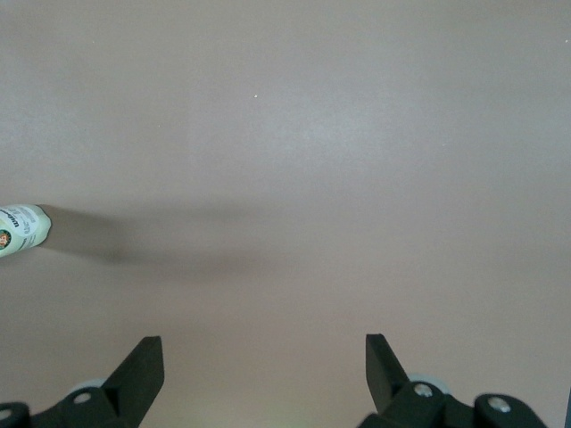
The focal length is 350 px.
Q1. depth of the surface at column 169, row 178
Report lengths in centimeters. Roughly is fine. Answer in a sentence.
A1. Its depth is about 59 cm.

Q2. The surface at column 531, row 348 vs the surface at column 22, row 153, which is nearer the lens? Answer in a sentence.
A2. That would be the surface at column 22, row 153.

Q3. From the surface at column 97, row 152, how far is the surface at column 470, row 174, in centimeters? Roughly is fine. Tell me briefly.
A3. About 65 cm, straight-line.

